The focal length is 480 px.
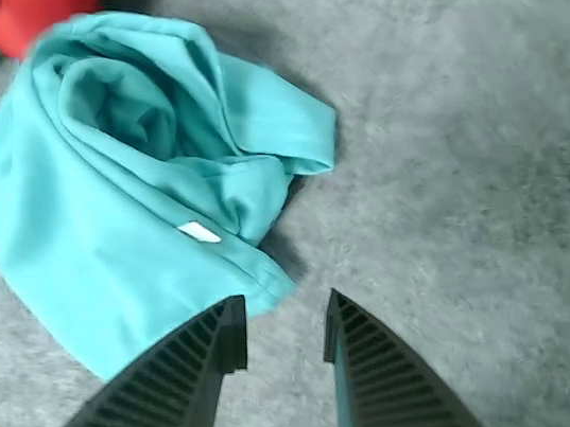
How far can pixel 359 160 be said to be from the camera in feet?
0.799

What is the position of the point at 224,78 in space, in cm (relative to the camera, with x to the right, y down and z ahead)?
(-2.8, -6.2, 22.1)

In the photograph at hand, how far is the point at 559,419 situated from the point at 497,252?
0.086m

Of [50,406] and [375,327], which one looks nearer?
[375,327]

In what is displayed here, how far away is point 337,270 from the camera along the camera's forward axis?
24.7cm

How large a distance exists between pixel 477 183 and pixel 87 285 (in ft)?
0.648

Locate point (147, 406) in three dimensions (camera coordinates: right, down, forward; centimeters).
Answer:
(-2.6, 3.6, 8.9)

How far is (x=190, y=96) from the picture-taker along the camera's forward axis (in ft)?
0.735

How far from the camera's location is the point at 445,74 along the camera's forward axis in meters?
0.236

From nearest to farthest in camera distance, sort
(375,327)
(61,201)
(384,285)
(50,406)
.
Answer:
1. (375,327)
2. (61,201)
3. (384,285)
4. (50,406)

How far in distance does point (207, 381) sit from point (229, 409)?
6.87 inches

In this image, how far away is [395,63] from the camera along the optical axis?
0.239 metres

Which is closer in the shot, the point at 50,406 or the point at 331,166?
the point at 331,166

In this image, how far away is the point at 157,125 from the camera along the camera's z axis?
8.60 inches

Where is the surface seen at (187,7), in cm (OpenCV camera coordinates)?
(-5.1, -10.8, 25.5)

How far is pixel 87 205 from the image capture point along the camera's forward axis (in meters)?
0.189

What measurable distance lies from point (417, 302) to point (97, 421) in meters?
0.186

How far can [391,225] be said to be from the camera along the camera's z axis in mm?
242

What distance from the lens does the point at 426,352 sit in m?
0.240

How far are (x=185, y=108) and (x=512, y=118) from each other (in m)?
0.155

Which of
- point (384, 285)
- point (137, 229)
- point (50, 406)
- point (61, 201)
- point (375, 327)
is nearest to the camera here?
point (375, 327)

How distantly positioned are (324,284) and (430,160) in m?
0.082

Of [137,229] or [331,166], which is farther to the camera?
[331,166]
